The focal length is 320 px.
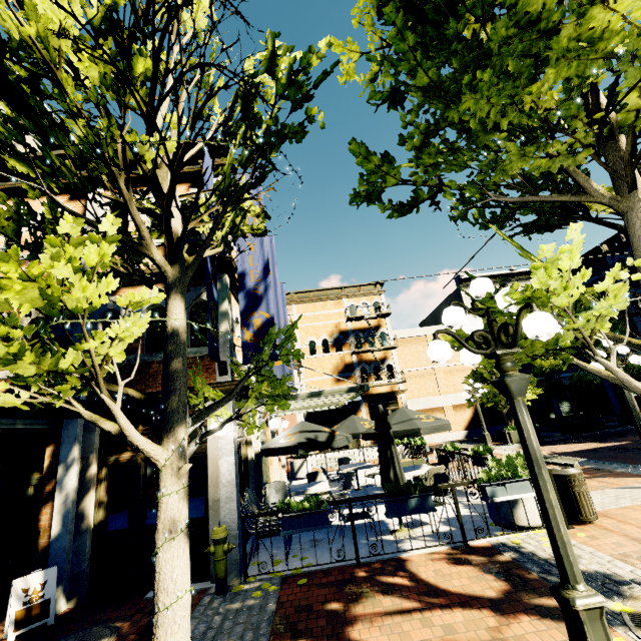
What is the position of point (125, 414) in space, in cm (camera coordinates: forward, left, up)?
(661, 402, -193)

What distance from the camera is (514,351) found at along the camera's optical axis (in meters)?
3.15

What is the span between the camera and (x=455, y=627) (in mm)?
3758

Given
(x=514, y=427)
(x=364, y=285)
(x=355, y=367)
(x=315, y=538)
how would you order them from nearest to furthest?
(x=315, y=538) < (x=514, y=427) < (x=355, y=367) < (x=364, y=285)

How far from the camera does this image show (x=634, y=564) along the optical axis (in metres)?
4.56

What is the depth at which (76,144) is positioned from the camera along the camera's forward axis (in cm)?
324

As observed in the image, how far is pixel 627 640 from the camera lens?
127 inches

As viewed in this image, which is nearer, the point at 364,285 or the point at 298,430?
the point at 298,430

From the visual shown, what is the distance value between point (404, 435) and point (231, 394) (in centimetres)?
592

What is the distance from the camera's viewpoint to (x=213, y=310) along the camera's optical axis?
646 centimetres

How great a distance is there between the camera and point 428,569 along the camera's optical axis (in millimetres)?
5195

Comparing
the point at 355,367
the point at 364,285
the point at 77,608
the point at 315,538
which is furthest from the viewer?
the point at 364,285

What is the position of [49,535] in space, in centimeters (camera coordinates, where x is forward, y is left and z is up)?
(588, 497, -394)

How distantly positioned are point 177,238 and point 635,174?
5405 millimetres

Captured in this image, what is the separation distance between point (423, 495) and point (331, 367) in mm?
17906

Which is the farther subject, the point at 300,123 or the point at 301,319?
the point at 301,319

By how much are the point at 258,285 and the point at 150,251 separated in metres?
3.62

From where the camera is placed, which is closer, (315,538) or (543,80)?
(543,80)

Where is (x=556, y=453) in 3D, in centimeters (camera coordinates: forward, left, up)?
(1414, -1041, -586)

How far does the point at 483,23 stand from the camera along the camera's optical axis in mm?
3721

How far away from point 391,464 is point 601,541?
360cm

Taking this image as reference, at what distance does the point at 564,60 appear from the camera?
3.00m

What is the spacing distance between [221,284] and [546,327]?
20.7ft
